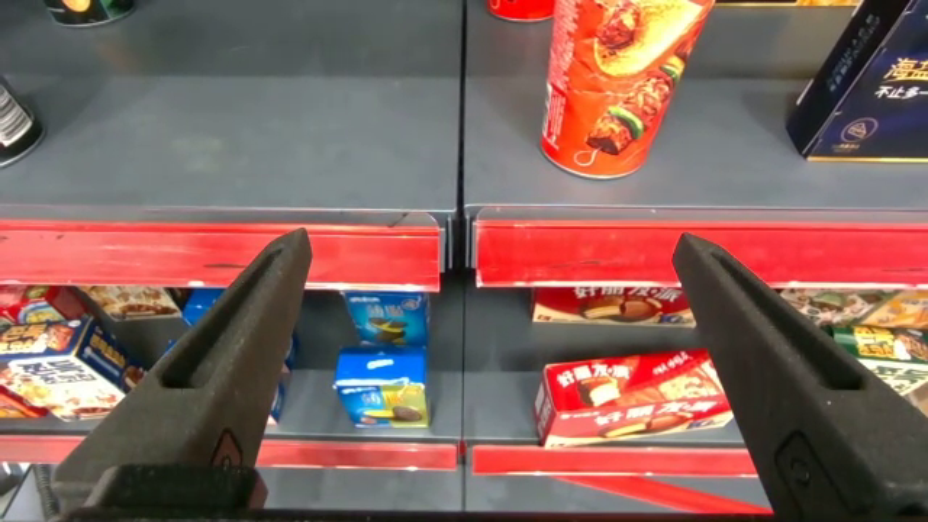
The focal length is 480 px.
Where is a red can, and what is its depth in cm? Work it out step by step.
Pixel: (616, 80)
Opposite edges: (546, 80), (673, 91)
Span in pixels = sqrt((673 - 546)**2 + (91 - 80)**2) = 127 px
Actual span ~ 6.5 cm
Distance from the camera = focal length * actual span / span in pixels = 480 * 6.5 / 127 = 24.6 cm
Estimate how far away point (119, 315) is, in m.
0.658
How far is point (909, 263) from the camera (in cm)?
26.5
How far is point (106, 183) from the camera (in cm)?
29.1
